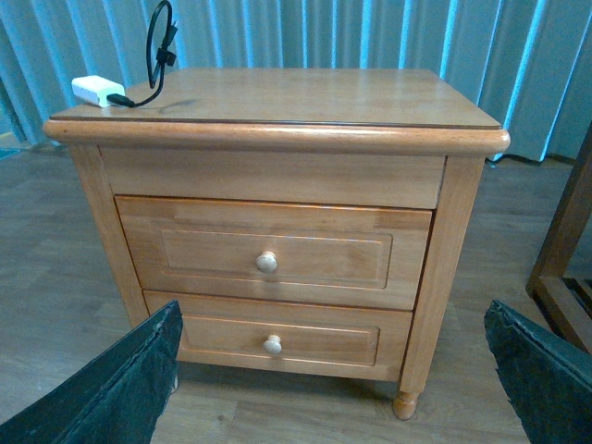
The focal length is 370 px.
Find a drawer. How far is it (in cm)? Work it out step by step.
Position in the image: (338, 254)
Edges: (129, 245), (422, 260)
Apparent size = √((422 - 129)² + (260 - 245)²) = 293 px
Actual size ≈ 36.8 cm
Depth = focal length × actual size / apparent size = 370 × 36.8 / 293 = 46.5 cm
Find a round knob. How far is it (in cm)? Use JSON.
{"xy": [265, 261], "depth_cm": 45.0}
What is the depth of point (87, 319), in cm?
82.9
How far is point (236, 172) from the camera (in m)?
0.404
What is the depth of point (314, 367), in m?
0.561
